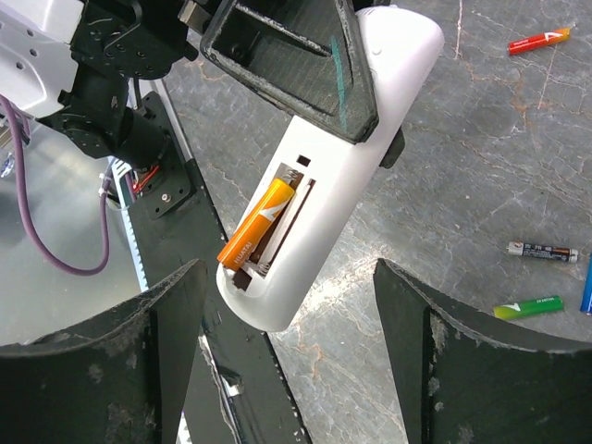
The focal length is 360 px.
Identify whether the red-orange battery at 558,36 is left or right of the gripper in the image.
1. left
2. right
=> 2
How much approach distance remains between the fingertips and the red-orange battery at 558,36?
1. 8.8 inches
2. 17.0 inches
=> 1
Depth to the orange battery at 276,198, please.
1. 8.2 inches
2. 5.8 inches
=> 2
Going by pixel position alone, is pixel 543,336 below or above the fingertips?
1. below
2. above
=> 1
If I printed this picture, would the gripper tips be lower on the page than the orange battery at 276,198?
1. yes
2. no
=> 1
